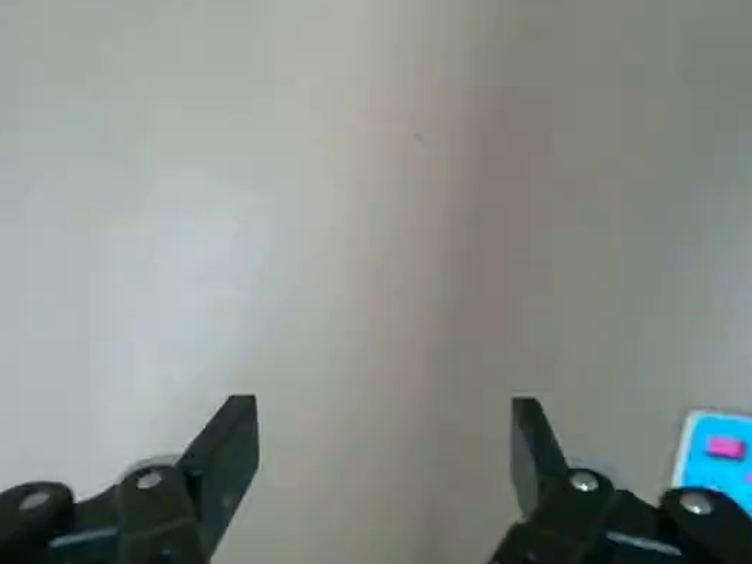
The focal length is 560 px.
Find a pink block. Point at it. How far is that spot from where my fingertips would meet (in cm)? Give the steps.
Where the fingertips would meet: at (386, 415), depth: about 15.6 cm
Pink block: at (729, 449), depth: about 34.6 cm
Forward = object depth - fingertip depth = 34.6 - 15.6 = 19.0 cm
Right of the fingertips: about 20.3 cm
Down from the fingertips: about 8.4 cm
Straight-line distance = sqrt(forward^2 + right^2 + down^2) = sqrt(19.0^2 + 20.3^2 + 8.4^2) = 29.0 cm
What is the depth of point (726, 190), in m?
0.331
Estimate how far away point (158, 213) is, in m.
0.340
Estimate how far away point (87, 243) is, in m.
0.344
